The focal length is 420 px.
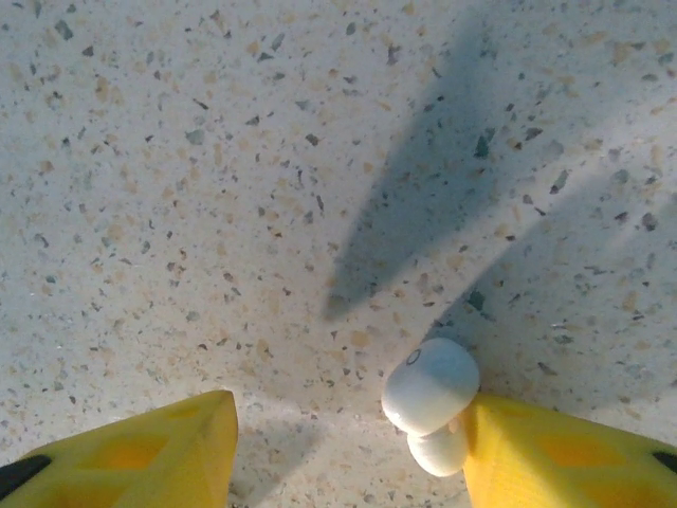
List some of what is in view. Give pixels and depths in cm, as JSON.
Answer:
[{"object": "table", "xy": [213, 159], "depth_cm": 9.4}]

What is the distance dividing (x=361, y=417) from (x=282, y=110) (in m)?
0.072

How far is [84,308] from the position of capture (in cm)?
11.0

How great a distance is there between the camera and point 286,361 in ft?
0.328

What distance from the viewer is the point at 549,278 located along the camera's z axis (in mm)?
84

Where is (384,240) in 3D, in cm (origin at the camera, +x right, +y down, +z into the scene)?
(1.0, -0.4, 8.9)

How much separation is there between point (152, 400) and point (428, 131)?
98 millimetres

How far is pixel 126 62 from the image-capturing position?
9.3 cm

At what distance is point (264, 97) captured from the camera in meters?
0.088

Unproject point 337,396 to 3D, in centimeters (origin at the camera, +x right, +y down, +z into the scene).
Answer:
(0.0, 3.3, 9.9)

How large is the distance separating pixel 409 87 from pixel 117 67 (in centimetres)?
6.7

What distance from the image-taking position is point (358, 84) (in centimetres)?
8.4

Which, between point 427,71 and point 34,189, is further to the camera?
point 34,189

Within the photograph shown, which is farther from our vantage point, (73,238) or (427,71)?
(73,238)

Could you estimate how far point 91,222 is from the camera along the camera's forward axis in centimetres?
10.4

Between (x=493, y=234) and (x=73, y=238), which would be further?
(x=73, y=238)

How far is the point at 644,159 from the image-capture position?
0.076 metres
